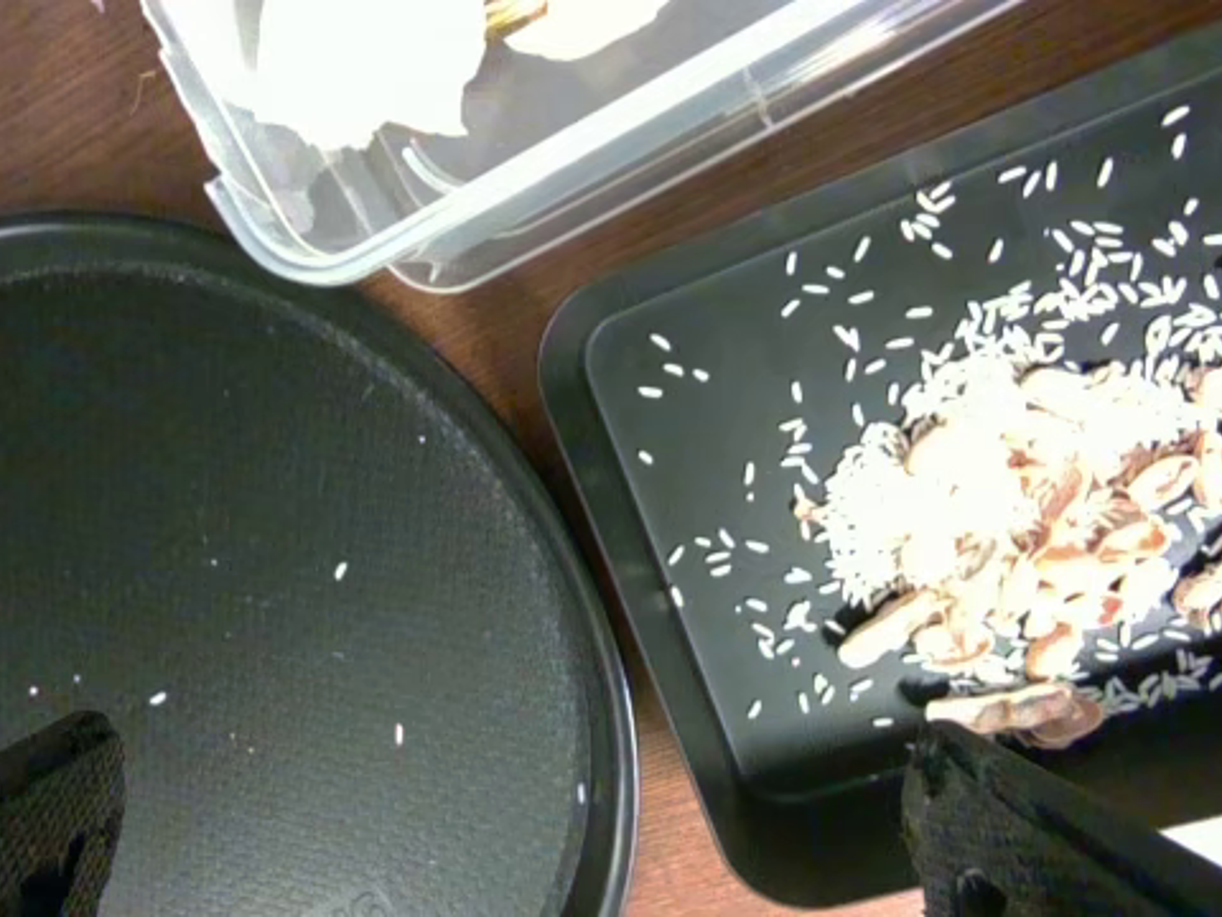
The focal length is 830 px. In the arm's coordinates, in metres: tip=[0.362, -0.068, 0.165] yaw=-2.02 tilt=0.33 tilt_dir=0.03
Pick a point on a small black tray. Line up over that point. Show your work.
Small black tray: pixel (798, 775)
Going straight down, the gripper lands at: (596, 497)
Error right in the image ~ 0.066 m
Error up in the image ~ -0.090 m
Image right, in the arm's axes = (cos(yaw), sin(yaw)) = (cos(-2.02), sin(-2.02)) = (-0.434, -0.901)
Image up, in the arm's axes = (-sin(yaw), cos(yaw)) = (0.901, -0.434)
Move = error right * image right + error up * image up = 0.066 * (-0.434, -0.901) + (-0.090) * (0.901, -0.434) = (-0.110, -0.020) m
Target = tip + move = (0.362, -0.068) + (-0.110, -0.020) = (0.252, -0.088) m
Distance to move = sqrt((-0.110)**2 + (-0.020)**2) = 0.112 m
Lined up before moving (within 0.02 m)? 0.112 >= 0.02, so no
